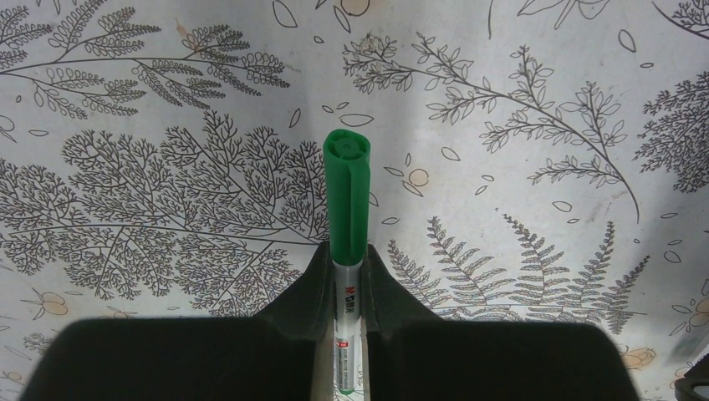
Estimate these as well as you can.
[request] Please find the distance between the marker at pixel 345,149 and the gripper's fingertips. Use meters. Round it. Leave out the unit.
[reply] 0.07
